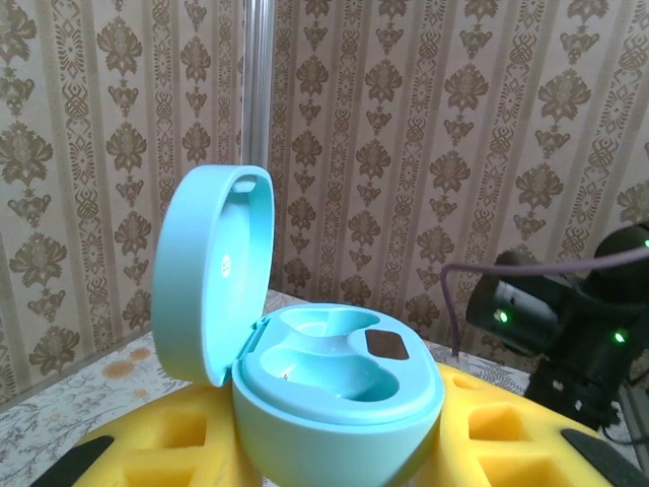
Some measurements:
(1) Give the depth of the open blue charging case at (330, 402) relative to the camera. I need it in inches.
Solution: 2.4 in
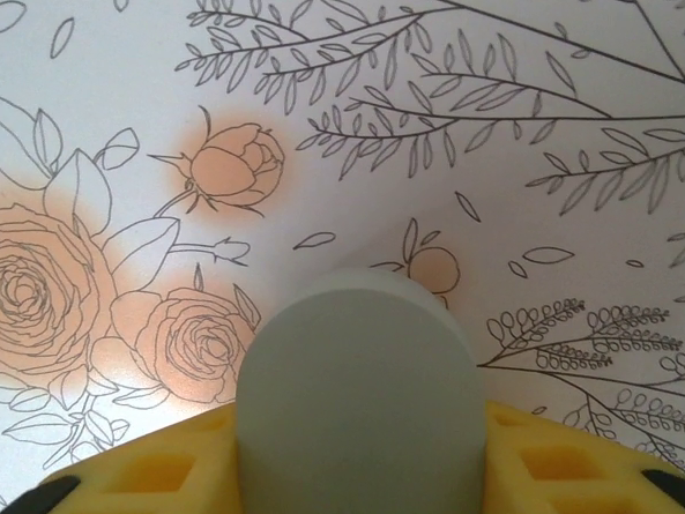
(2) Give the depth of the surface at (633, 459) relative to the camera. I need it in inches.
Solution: 2.5 in
